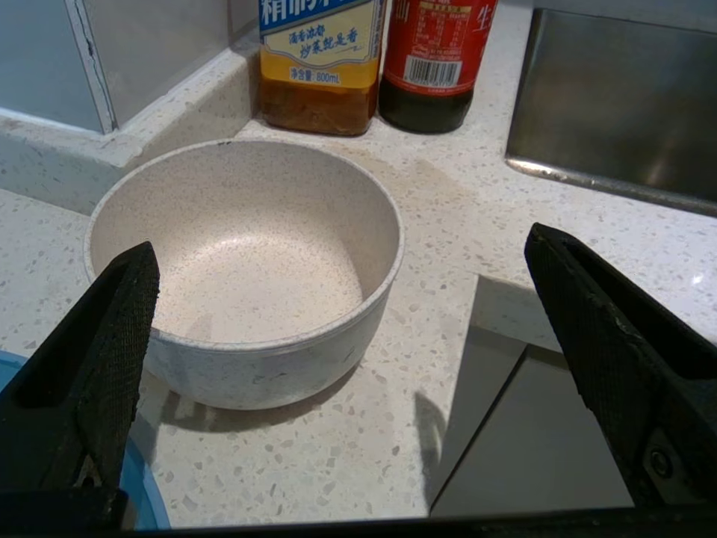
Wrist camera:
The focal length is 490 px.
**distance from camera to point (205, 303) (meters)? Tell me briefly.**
0.224 meters, roughly.

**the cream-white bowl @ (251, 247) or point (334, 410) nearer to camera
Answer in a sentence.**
Point (334, 410) is nearer.

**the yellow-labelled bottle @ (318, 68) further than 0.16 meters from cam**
yes

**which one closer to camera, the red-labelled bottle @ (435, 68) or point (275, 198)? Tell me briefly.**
Going with point (275, 198).

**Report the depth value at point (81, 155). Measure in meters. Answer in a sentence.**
I'd say 0.237 meters.

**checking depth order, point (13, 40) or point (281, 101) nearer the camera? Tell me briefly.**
Closer: point (13, 40)

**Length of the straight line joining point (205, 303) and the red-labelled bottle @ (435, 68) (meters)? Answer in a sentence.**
The distance is about 0.204 meters.

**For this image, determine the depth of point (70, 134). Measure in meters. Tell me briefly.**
Close to 0.243 meters.

